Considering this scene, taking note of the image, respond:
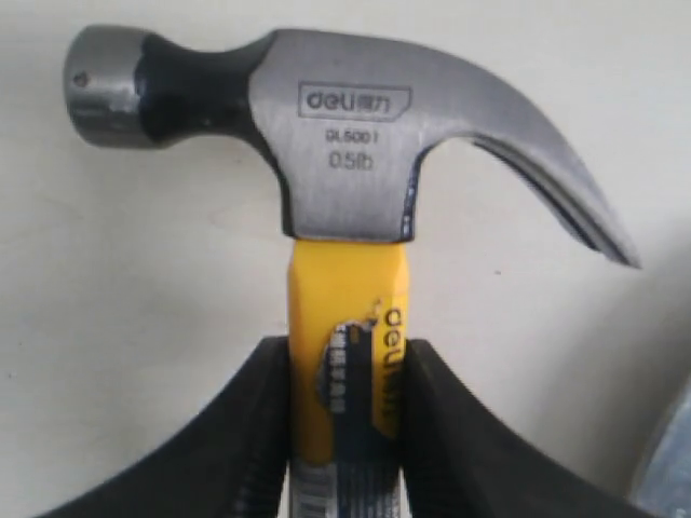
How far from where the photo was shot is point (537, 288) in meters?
0.157

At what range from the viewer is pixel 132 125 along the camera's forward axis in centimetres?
9.0

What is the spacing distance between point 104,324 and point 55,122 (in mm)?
57

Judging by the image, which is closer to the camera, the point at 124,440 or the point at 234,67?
the point at 234,67

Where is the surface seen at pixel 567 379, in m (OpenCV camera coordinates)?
(0.067, 0.043, 0.160)

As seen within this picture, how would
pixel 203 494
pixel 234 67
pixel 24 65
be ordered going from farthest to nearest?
pixel 24 65, pixel 234 67, pixel 203 494

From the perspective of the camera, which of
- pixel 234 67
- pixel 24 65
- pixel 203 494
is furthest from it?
pixel 24 65

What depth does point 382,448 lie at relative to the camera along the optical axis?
102mm

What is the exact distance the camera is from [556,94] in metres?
0.151

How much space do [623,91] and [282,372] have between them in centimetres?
12.4

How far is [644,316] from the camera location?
6.23 inches

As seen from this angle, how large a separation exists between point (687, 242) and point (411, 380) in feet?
0.351

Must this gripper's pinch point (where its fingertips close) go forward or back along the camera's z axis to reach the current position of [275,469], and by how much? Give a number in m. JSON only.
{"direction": "back", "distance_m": 0.022}

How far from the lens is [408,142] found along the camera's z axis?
9.0cm

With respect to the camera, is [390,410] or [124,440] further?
[124,440]

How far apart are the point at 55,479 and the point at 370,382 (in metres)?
0.114

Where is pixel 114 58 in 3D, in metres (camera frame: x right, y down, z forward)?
(-0.038, -0.029, 0.088)

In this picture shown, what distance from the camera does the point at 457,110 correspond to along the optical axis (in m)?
0.089

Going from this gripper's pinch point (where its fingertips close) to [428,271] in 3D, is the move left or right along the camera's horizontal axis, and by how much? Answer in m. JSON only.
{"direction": "right", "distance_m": 0.023}

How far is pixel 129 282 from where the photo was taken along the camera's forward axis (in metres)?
0.152

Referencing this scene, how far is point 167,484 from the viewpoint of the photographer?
0.064m

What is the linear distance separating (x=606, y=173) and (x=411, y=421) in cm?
9.9

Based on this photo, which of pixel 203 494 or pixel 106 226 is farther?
pixel 106 226

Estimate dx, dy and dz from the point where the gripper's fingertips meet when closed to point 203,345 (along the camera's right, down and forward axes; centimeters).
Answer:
(-4.2, 0.0, 3.5)

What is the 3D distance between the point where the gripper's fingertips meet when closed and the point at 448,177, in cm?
6.5

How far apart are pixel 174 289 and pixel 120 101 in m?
0.076

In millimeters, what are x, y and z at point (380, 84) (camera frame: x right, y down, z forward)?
(6, -25, 87)
